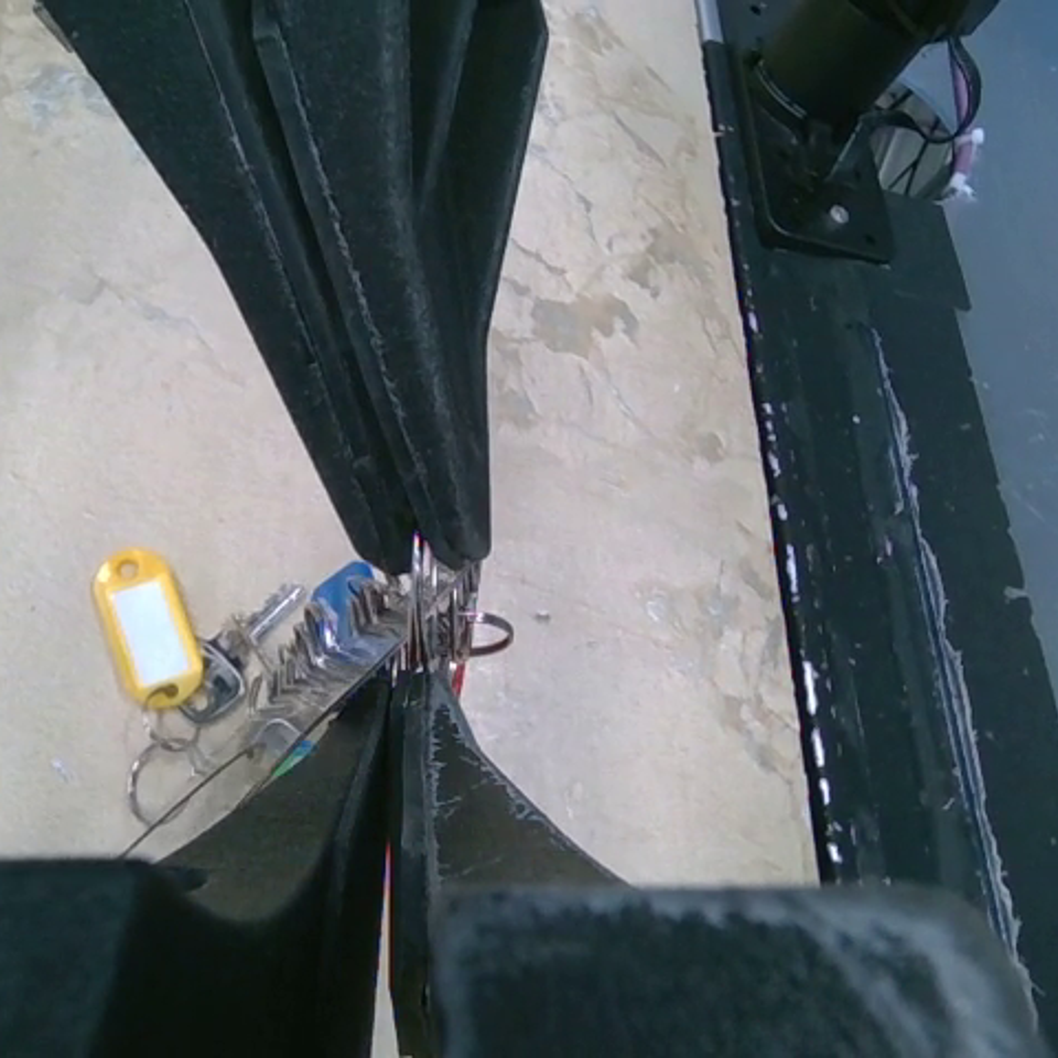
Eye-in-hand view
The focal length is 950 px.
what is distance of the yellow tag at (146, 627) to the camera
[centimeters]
about 27.2 centimeters
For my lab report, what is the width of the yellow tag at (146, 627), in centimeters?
about 2.4 centimeters
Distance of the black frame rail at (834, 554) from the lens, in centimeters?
about 36.7 centimeters
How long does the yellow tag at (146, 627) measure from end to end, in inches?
about 2.0 inches
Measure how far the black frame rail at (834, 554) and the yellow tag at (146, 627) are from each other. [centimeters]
about 25.5 centimeters
